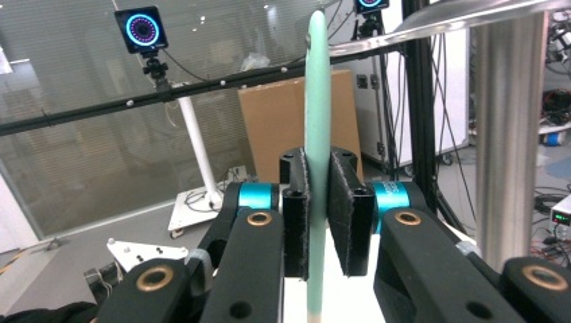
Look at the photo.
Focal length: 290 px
What's the depth to the point at x=26, y=45?
(A) 10.57m
(B) 5.90m
(C) 1.84m
(D) 3.30m
Answer: C
What distance separates the handle at x=317, y=88 from the camera?
(A) 0.19m
(B) 0.09m
(C) 0.05m
(D) 0.40m
Answer: B
In the actual world, the handle at x=317, y=88 is how far from the point at x=182, y=221?
(A) 2.11m
(B) 1.04m
(C) 0.52m
(D) 4.24m
Answer: A
Is the separation between the point at x=449, y=96 and the camera under 1m?
(A) Yes
(B) No
Answer: B
